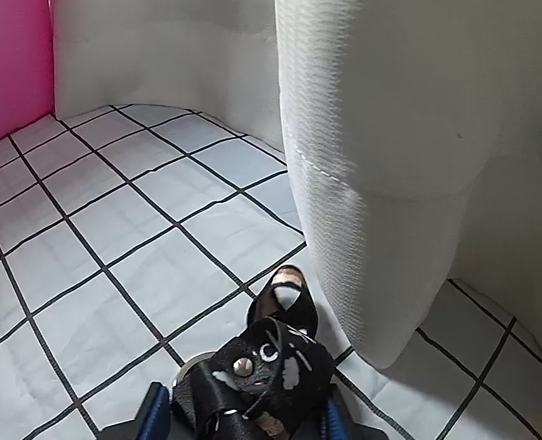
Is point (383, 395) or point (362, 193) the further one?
point (383, 395)

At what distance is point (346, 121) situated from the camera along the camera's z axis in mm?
85

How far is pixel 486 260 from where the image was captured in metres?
0.152

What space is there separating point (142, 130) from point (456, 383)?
228mm

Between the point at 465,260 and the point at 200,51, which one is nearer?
the point at 465,260

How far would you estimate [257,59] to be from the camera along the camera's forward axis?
0.210 meters

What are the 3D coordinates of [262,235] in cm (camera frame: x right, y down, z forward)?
(-0.4, 0.7, 17.5)

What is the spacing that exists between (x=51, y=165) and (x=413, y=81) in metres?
0.217

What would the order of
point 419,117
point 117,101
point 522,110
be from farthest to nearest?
point 117,101 > point 522,110 > point 419,117

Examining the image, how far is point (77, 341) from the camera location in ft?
0.422

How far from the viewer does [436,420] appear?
11.4 centimetres

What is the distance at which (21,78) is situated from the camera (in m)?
0.231

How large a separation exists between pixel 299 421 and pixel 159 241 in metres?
0.106

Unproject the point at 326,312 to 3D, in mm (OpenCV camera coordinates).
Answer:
(22, 35, 146)

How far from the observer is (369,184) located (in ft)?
0.304

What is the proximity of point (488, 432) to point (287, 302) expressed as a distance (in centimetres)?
9.0

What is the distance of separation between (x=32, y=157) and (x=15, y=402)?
0.572ft

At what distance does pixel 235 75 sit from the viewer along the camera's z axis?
0.229m

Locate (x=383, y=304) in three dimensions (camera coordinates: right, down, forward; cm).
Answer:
(3.4, 2.4, 11.2)

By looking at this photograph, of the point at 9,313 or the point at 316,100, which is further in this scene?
the point at 9,313

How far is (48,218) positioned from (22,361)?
83 mm

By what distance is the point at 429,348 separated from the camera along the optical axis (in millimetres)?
136

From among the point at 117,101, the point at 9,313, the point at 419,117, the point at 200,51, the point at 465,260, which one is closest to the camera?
the point at 419,117
